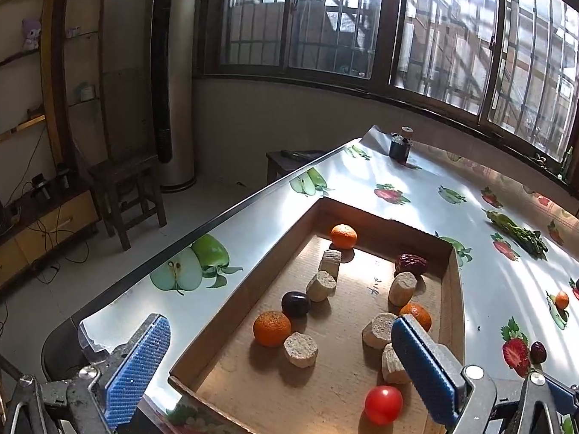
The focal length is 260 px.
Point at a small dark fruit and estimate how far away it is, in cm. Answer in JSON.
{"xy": [295, 304], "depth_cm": 23.3}
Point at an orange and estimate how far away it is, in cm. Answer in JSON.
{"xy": [271, 325], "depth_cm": 20.3}
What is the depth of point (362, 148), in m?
0.652
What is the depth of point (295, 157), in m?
1.294
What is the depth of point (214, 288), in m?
0.260
